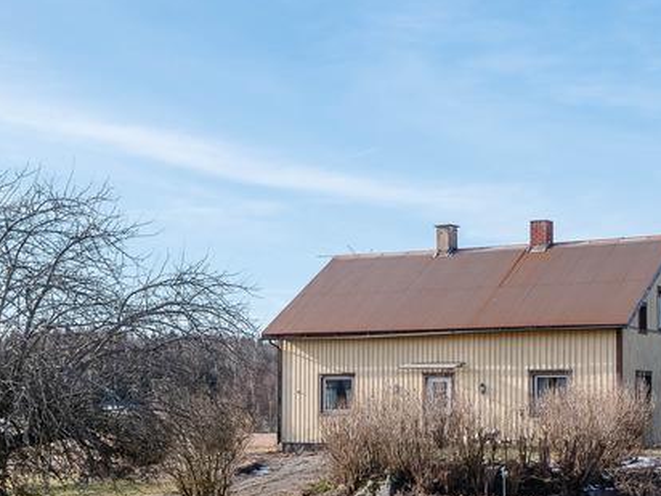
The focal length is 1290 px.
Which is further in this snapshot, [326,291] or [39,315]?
[326,291]

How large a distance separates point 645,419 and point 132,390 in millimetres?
13912

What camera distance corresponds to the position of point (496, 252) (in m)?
34.9

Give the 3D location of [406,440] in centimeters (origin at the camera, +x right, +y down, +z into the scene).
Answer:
(142, 357, 2377)

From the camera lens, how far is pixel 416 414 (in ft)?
77.8

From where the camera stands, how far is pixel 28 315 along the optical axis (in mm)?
13552

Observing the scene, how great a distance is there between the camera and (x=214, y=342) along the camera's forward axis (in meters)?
14.2

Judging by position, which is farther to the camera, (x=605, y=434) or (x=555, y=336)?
(x=555, y=336)

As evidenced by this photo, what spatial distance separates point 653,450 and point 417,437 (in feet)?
27.5

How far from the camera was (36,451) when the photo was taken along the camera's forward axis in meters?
13.5

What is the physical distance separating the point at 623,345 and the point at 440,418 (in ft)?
25.9

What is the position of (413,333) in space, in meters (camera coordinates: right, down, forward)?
(2.08, 2.14, 32.24)

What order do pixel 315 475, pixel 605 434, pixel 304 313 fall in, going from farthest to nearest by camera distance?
pixel 304 313, pixel 315 475, pixel 605 434

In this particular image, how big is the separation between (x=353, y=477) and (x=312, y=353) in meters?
10.1

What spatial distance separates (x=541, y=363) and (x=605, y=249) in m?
4.10

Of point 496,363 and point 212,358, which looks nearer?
point 212,358

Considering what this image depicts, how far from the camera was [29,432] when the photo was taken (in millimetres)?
13004

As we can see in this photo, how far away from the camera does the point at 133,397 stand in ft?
44.0

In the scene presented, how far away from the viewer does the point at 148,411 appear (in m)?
13.4

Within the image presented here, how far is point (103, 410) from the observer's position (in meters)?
13.2

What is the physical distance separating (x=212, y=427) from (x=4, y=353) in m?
5.00

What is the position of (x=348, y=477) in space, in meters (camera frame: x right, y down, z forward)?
(0.36, 4.31, 24.19)

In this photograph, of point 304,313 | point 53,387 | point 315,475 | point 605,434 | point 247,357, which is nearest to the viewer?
point 53,387
